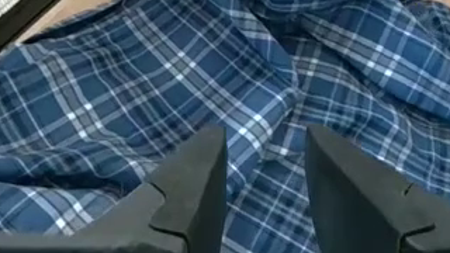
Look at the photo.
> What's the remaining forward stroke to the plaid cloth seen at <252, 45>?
30.5 cm
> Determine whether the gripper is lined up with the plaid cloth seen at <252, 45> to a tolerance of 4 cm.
No
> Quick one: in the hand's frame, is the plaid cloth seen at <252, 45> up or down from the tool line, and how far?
6.8 cm down
